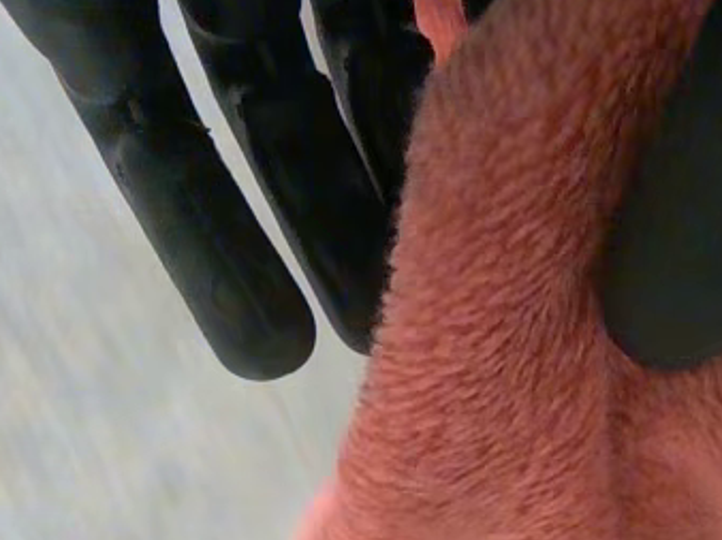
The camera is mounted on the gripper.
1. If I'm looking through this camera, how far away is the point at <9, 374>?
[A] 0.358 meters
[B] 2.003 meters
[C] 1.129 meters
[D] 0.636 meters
[D]
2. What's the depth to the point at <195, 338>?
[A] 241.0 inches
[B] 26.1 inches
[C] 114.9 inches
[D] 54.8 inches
[B]
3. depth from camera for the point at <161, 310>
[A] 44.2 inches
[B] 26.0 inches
[B]
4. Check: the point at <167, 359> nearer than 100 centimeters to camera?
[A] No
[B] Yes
[B]
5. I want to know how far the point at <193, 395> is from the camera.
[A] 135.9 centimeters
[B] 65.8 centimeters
[B]
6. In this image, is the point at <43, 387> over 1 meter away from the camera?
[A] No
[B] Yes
[A]
